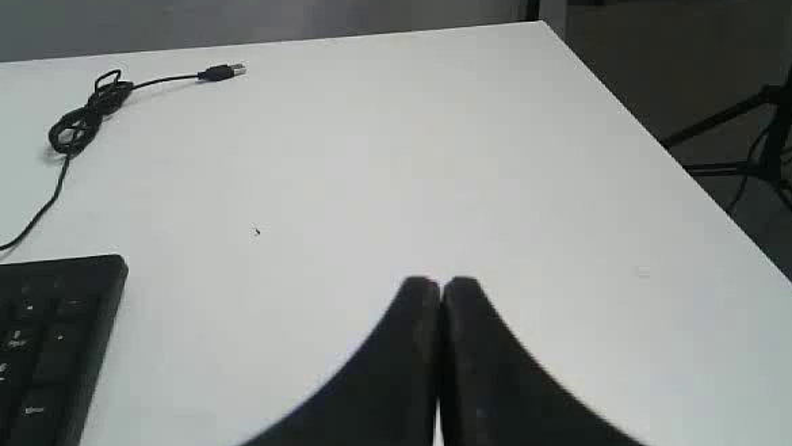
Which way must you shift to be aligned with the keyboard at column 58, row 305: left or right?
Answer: left
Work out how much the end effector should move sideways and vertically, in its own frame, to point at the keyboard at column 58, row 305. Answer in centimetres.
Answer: left 18.0, then down 10.0
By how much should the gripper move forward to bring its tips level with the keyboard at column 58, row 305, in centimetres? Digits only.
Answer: 18.4
